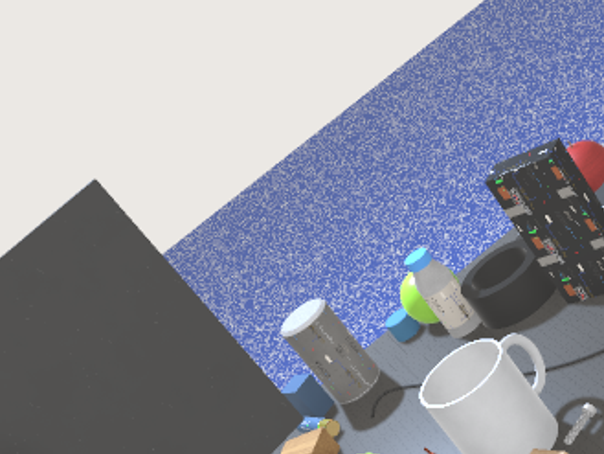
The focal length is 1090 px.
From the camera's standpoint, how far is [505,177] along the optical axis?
43.99 inches

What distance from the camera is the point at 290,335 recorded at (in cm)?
130.0

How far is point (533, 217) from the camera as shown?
1.132 meters

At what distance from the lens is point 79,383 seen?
1.065 meters

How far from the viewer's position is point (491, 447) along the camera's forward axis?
3.184ft

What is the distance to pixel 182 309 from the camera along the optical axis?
1109 millimetres

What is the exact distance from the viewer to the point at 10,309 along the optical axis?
104.0 cm

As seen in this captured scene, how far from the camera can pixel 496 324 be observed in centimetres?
123.8

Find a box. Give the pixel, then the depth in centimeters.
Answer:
(562, 223), 111.9 centimeters
